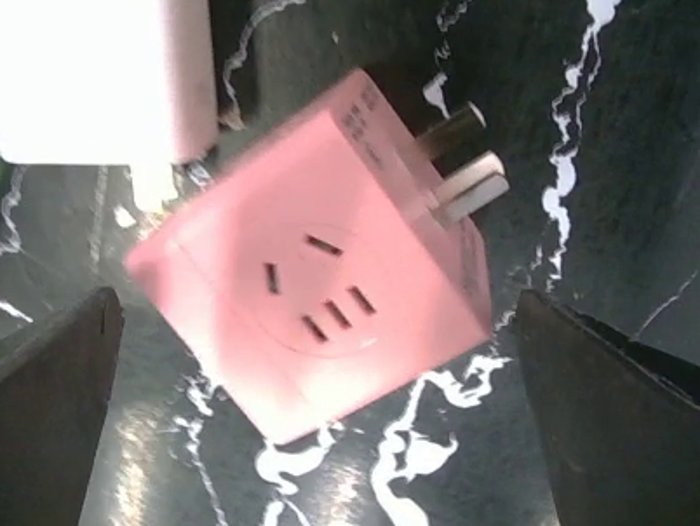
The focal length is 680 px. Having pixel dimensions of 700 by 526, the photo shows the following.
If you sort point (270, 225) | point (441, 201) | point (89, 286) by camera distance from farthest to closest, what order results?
point (89, 286) → point (441, 201) → point (270, 225)

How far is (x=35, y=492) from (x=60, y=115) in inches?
3.81

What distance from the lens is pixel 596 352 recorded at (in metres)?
0.108

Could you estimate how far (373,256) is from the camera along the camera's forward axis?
0.138 metres

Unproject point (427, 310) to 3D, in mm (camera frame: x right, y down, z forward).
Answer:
(16, 10, 142)

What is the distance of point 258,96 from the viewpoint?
7.42 inches

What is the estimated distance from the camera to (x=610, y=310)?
201 mm

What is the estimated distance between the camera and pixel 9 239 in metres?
0.220

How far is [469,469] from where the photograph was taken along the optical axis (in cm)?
23.2

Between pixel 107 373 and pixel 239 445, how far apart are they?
0.110 metres

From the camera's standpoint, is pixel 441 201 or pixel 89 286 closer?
pixel 441 201

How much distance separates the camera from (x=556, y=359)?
12.6cm

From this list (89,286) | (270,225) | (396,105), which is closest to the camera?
(270,225)

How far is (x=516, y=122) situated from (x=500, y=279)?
47mm

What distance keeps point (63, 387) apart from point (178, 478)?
0.148 meters

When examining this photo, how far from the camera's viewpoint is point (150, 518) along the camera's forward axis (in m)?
0.262

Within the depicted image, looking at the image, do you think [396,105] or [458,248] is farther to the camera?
[396,105]

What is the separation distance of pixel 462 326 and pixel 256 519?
0.490 ft

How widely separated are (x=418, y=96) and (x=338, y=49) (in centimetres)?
2.5

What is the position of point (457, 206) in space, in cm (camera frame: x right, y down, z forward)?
(2.5, -1.3, 16.1)

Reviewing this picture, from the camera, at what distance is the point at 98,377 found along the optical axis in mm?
133

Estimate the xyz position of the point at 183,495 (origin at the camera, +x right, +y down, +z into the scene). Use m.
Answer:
(-0.061, 0.085, 0.255)

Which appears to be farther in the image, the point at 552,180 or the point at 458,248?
the point at 552,180
